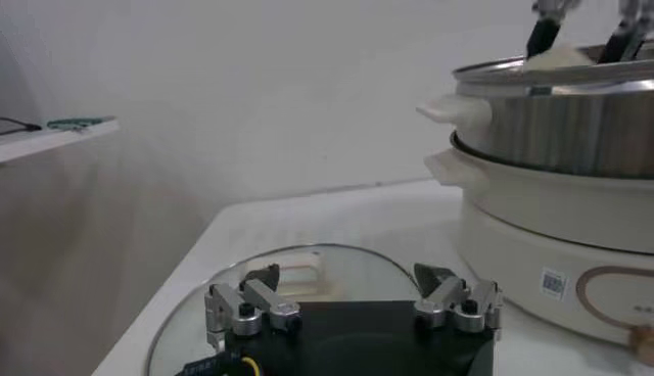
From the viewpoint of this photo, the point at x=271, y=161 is twenty-seven inches away.
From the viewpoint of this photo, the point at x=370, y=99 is twenty-five inches away.
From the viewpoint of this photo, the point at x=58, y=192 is twenty-seven inches away.
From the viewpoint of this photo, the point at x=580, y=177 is nine inches away.
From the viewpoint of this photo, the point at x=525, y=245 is eleven inches away.
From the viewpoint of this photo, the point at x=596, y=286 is ten inches away.
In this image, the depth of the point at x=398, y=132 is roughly twenty-six inches.
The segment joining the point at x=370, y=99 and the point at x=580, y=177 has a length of eighteen inches.
